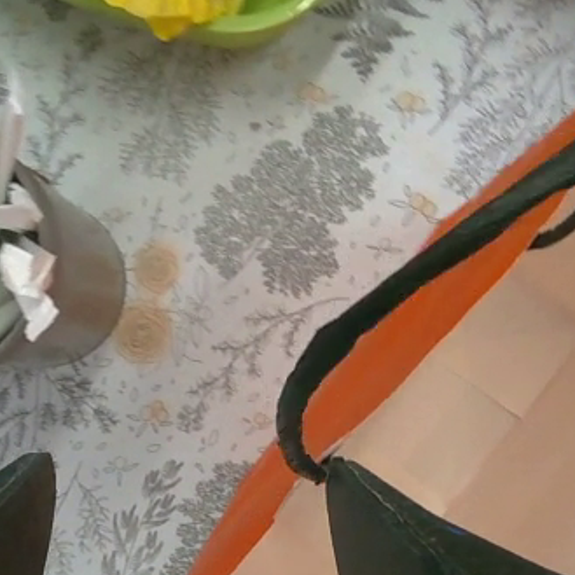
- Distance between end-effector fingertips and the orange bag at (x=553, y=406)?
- 319 millimeters.
